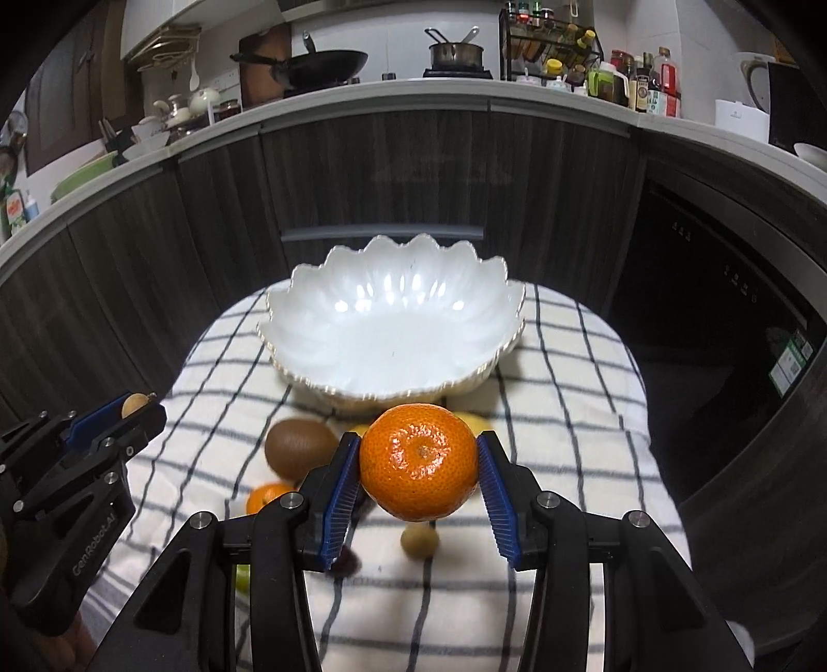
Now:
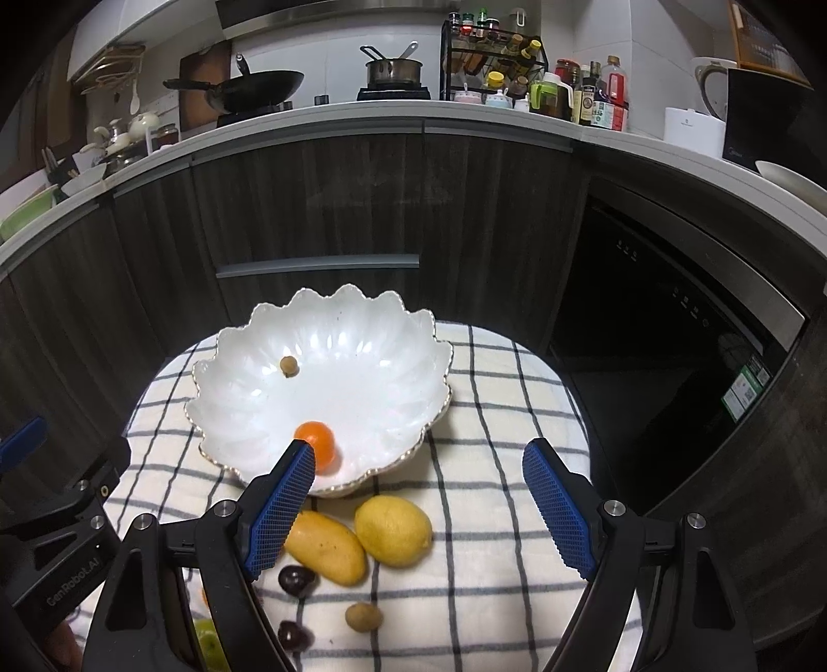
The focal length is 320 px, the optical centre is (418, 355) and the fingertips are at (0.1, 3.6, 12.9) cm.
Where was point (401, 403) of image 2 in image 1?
[472, 339]
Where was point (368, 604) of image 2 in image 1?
[426, 528]
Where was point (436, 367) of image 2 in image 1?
[509, 306]
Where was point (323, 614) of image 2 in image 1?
[376, 539]
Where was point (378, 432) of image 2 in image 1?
[448, 363]
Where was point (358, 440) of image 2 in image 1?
[428, 368]
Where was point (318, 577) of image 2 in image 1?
[375, 499]
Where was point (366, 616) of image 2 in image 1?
[423, 539]
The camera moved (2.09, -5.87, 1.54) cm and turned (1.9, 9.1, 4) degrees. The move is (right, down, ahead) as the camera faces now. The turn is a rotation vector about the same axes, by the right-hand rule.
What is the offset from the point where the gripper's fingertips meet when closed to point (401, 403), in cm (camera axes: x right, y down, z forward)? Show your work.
Same point in image 1: (472, 339)
Lens distortion: small
With the camera's turn undone = (472, 339) rotated by (-1.9, -9.1, -4) degrees = (420, 348)
Shift in y = 348 - 403 = -55 px
Pixels from centre = 348 - 355 = -7 px
Depth = (focal length * move down - pixels from centre * move ahead) / shift = (320 * (-5.87) - (-7) * 1.54) / (-55) = (-1878.4 - (-10.78)) / (-55) = -1867.62 / (-55) = 34.0 cm
Right of the camera = (x - centre x) * depth / focal length = (401 - 418) * 34.0 / 320 = -1.8 cm
Down from the camera = (y - centre y) * depth / focal length = (403 - 355) * 34.0 / 320 = 5.1 cm
Offset = (right, down, depth) - fingertips = (-1.8, 5.1, 34.0) - (0.1, 3.6, 12.9) = (-1.9, 1.5, 21.1) cm
Between the fingers? no
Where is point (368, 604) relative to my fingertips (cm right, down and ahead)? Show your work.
Same point in image 1: (426, 528)
Lens distortion: too large to triangulate
Estimated depth ≈ 18.4 cm
Right of the camera ≈ -3.7 cm
Down from the camera ≈ 18.7 cm
Offset = (right, down, depth) - fingertips = (-3.7, 18.7, 18.4) - (0.1, 3.6, 12.9) = (-3.8, 15.1, 5.5) cm
Between the fingers? no
